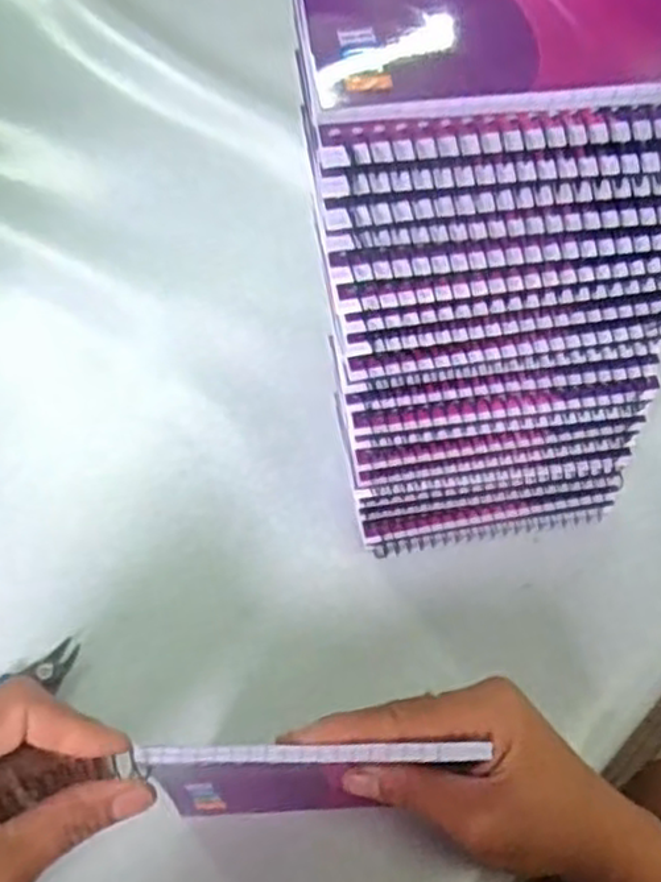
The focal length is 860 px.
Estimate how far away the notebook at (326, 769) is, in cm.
35.4
